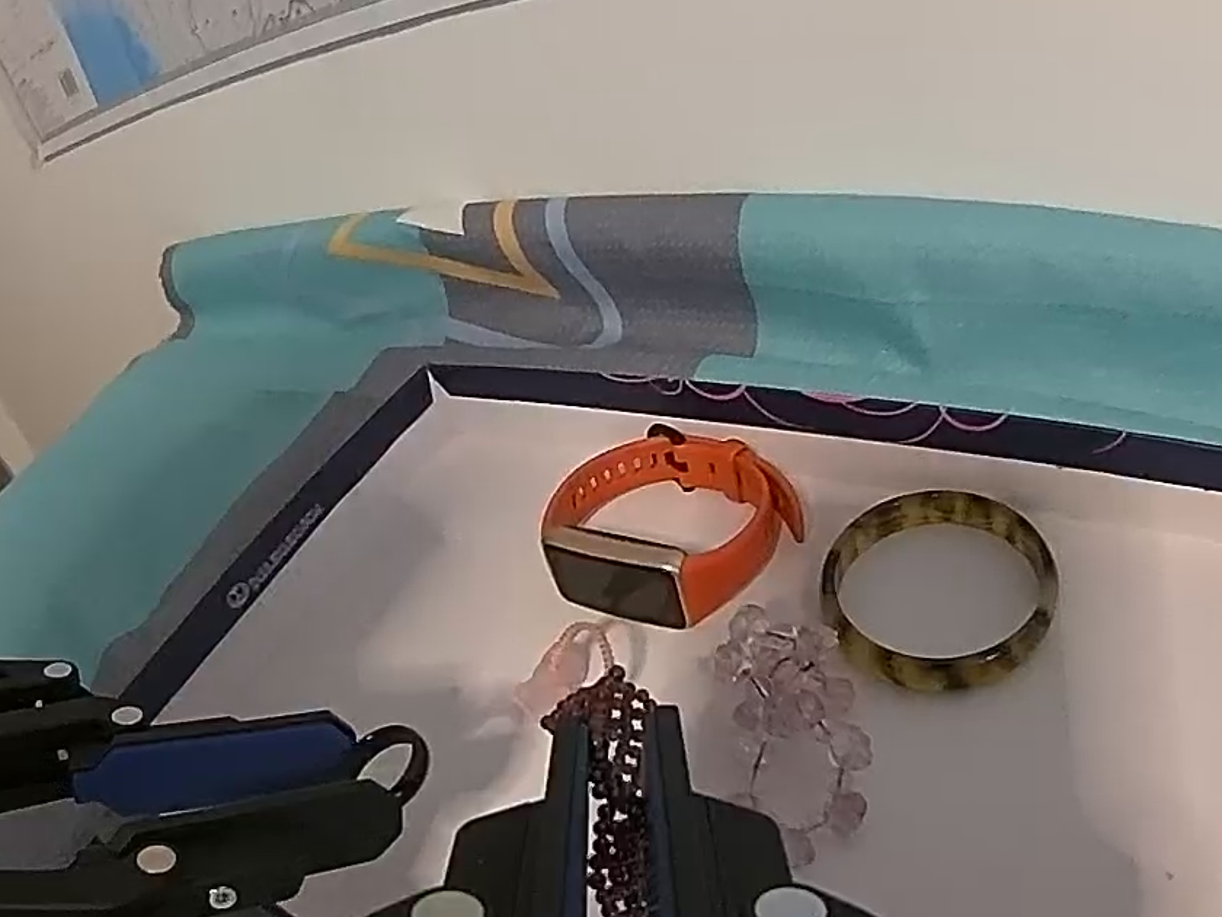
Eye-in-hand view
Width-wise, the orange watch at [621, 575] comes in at 6.6 cm.
